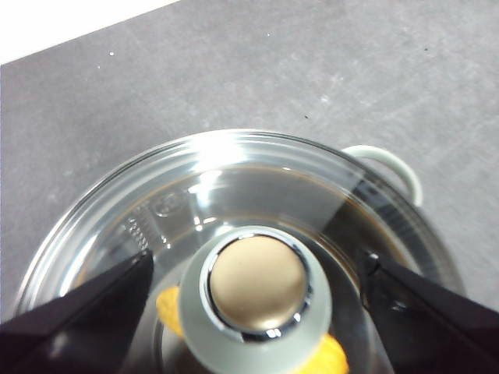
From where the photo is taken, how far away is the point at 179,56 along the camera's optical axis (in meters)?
0.49

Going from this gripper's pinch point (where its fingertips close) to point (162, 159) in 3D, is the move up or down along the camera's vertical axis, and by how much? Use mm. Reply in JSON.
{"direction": "up", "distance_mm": 46}

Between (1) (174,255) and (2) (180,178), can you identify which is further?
(1) (174,255)

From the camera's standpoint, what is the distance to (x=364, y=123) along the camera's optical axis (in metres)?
0.44

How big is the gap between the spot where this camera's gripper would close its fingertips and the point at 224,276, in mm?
21

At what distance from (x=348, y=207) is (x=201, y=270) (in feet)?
0.44

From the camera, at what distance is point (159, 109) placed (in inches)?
17.22

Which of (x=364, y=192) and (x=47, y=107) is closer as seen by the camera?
(x=364, y=192)

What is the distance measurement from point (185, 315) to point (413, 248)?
14.6cm

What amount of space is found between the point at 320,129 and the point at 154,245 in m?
0.26

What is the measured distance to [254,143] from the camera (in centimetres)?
24.8

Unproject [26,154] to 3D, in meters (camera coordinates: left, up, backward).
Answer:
(0.256, 0.037, -0.399)

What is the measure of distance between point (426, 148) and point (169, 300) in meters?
0.34

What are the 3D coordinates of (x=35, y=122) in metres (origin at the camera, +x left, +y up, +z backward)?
(0.260, 0.077, -0.422)

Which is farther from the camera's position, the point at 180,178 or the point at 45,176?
the point at 45,176

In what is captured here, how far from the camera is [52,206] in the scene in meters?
0.37

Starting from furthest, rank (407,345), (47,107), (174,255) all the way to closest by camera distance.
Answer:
(47,107) > (174,255) > (407,345)

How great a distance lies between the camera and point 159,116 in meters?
0.43

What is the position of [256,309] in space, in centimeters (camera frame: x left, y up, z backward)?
(0.0, -4.8, -14.0)

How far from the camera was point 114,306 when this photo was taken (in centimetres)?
10.2

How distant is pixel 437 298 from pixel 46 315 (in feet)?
0.32

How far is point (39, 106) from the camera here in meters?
0.43

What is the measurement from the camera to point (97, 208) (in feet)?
0.72

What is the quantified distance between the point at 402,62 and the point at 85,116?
1.394 feet

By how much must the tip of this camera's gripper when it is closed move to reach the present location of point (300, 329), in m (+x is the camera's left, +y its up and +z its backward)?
(-0.020, -0.036, -0.023)

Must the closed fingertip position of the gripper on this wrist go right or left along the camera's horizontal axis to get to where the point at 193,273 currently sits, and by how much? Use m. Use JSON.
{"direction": "left", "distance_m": 0.028}

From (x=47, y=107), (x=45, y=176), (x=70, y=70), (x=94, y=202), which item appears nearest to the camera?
(x=94, y=202)
